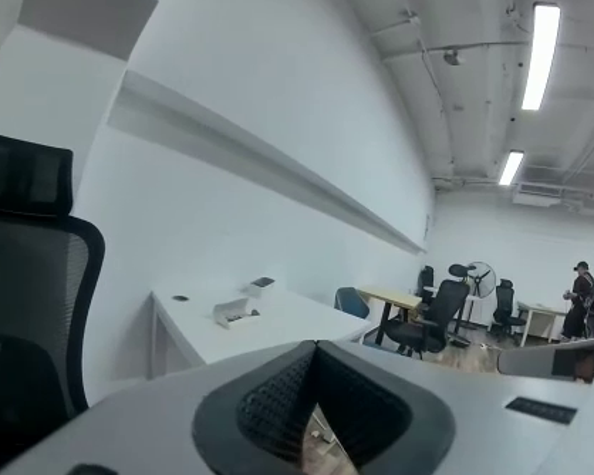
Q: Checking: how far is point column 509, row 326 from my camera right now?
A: About 2.525 m from the camera.
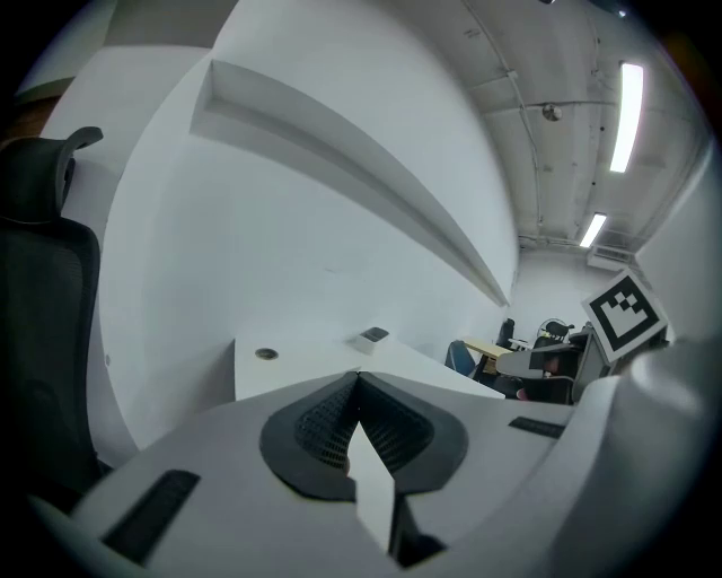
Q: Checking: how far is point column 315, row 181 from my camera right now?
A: About 0.452 m from the camera.
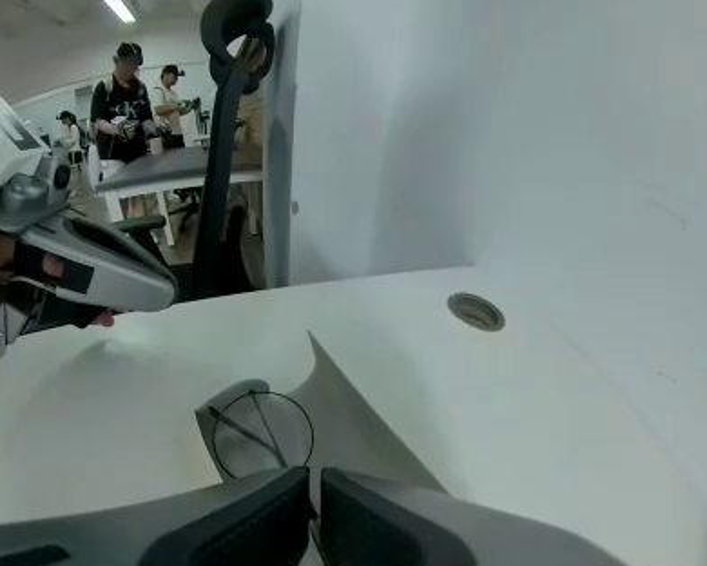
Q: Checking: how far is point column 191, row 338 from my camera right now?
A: About 0.200 m from the camera.
